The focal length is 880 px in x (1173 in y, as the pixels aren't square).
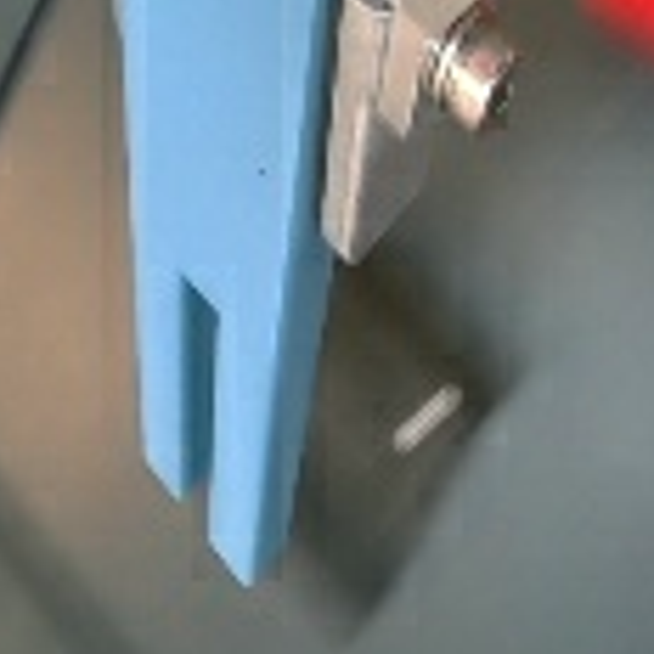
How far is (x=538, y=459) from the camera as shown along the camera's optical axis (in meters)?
0.408

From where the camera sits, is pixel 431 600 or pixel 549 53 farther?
pixel 431 600

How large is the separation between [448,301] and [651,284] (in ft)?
0.278

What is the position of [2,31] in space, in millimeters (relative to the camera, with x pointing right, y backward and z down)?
(-177, -458, -122)

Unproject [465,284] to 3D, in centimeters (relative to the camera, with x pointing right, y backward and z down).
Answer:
(6.2, -41.1, -1.5)

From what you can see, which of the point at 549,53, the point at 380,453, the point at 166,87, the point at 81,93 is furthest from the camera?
the point at 81,93

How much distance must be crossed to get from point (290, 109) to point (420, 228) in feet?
0.969

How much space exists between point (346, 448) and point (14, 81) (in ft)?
0.786

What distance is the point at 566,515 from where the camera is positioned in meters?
0.407

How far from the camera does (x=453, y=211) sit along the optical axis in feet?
1.346

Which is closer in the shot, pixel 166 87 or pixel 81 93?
pixel 166 87

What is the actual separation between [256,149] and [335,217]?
1.4cm

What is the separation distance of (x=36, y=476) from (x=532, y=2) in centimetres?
32.1

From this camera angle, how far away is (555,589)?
16.15 inches

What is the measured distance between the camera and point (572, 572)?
408 mm

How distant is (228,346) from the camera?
0.549 ft

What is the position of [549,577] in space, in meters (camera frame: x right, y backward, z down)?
(0.098, -0.411, 0.083)

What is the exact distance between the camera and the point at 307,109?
0.403 feet

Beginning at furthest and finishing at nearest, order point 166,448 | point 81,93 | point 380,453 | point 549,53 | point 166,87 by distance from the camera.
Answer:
1. point 81,93
2. point 380,453
3. point 549,53
4. point 166,448
5. point 166,87

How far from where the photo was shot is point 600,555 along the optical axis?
15.89 inches

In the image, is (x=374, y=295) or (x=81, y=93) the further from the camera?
(x=81, y=93)

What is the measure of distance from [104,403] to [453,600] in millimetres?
196

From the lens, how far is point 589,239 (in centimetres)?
39.5
